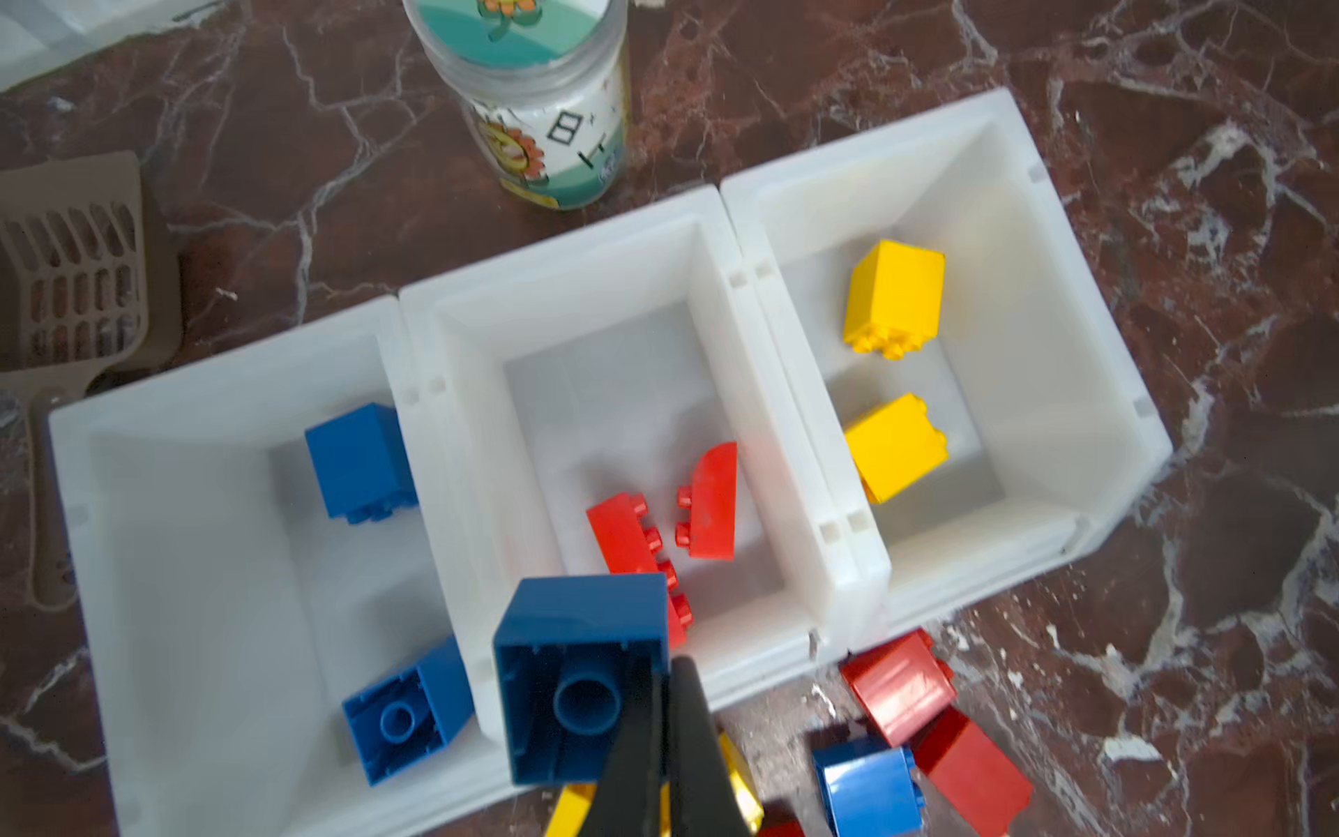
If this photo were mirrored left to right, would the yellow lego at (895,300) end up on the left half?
yes
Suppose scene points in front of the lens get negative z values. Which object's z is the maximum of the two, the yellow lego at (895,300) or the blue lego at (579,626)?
the blue lego
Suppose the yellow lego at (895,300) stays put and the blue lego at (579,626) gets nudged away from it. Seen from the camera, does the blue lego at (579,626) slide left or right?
left
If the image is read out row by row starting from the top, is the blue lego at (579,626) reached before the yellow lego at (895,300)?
no
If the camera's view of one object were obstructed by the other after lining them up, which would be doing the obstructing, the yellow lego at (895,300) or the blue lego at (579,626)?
the blue lego
